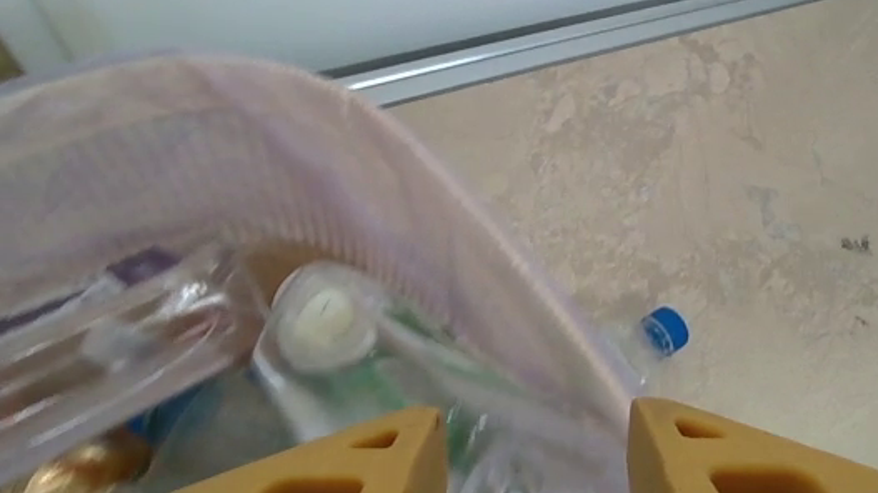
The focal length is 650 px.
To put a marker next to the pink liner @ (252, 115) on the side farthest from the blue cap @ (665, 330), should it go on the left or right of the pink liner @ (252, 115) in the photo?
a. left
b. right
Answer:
a.
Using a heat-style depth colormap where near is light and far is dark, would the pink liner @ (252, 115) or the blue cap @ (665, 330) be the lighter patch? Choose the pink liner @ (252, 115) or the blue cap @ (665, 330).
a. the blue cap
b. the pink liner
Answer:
b.
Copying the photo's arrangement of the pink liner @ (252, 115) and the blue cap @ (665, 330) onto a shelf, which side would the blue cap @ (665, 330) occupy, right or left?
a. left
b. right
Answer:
b.
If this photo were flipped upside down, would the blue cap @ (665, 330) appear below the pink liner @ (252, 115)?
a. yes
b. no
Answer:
b.
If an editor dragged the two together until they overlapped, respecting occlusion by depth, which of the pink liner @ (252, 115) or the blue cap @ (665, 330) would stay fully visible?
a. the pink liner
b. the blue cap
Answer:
a.
